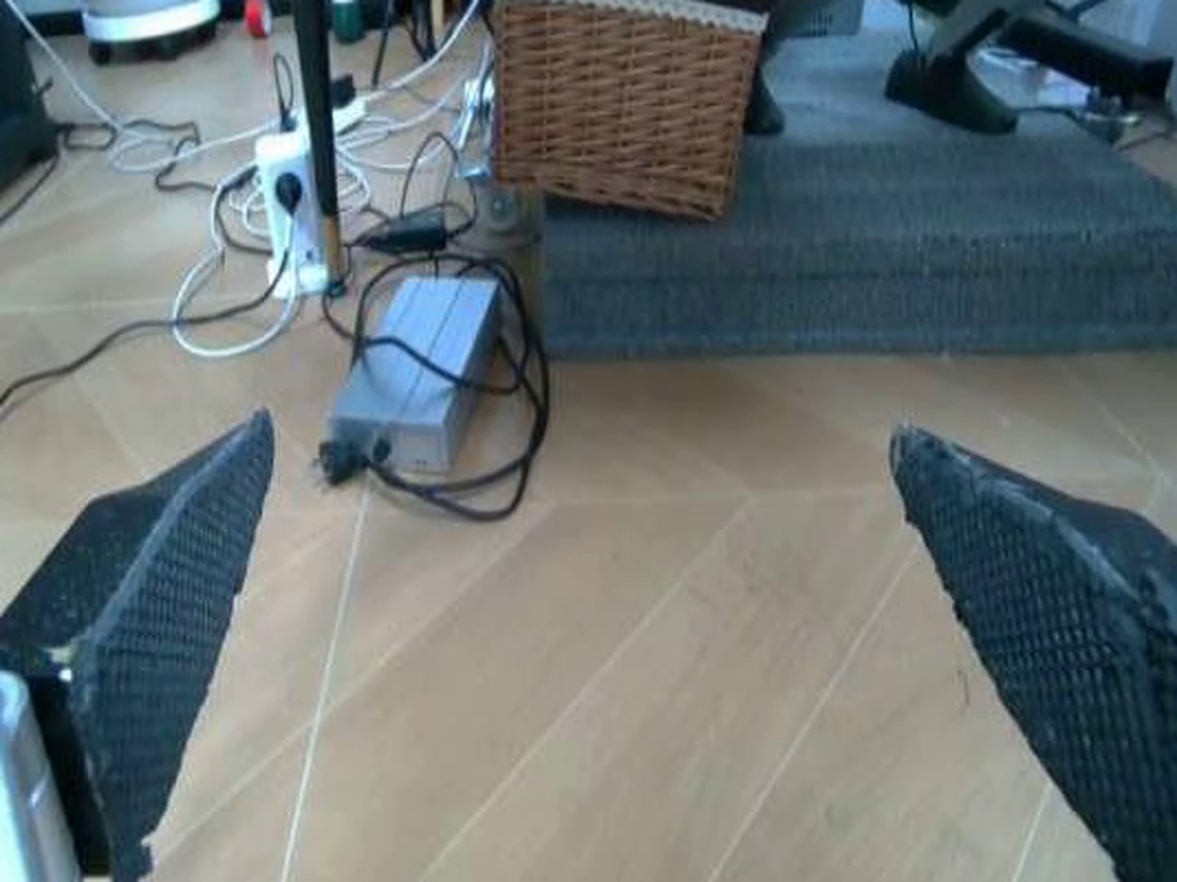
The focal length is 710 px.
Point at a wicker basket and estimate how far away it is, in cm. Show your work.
Pixel: (622, 87)
Endpoints: (497, 79), (743, 117)
Size in pixels = sqrt((743 - 497)**2 + (117 - 79)**2) = 249 px
Physical size ~ 28.7 cm
Distance = focal length * physical size / size in pixels = 710 * 28.7 / 249 = 81.8 cm
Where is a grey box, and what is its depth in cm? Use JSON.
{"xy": [402, 406], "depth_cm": 78.1}
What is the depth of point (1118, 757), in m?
0.088
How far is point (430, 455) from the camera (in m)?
0.771
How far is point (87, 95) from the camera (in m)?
1.926
